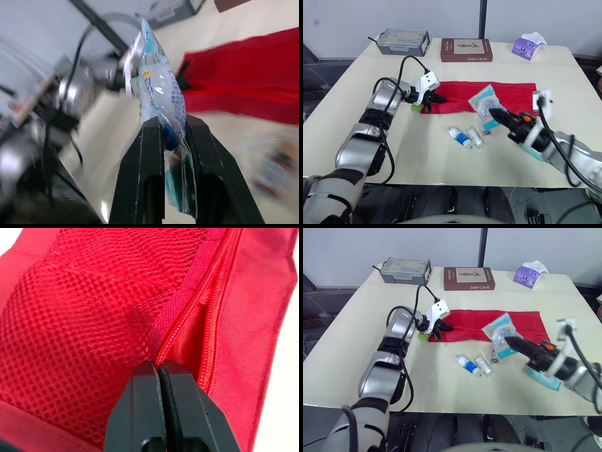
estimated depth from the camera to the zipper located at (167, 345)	9.9 centimetres
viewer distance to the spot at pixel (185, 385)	7.1 centimetres
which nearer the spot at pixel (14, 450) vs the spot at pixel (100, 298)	The spot at pixel (14, 450)
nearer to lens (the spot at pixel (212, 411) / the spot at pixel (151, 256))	The spot at pixel (212, 411)
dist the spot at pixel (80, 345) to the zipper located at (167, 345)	4.5 centimetres
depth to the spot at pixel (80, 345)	11.4 centimetres
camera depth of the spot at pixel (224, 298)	12.8 centimetres
